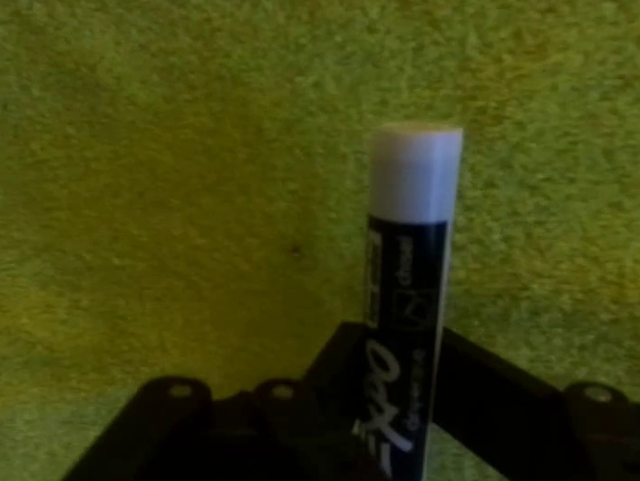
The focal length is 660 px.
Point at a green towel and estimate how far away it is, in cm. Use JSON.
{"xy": [111, 96], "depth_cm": 18.6}
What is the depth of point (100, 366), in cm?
20.9
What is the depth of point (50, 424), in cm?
22.1
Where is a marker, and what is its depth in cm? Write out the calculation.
Pixel: (414, 146)
Opposite edges: (365, 308), (442, 317)
Size in pixels = sqrt((442 - 365)**2 + (317 - 308)**2) = 78 px
Actual size ~ 1.6 cm
Distance from the camera = focal length * actual size / size in pixels = 660 * 1.6 / 78 = 13.5 cm
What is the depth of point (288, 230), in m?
0.18
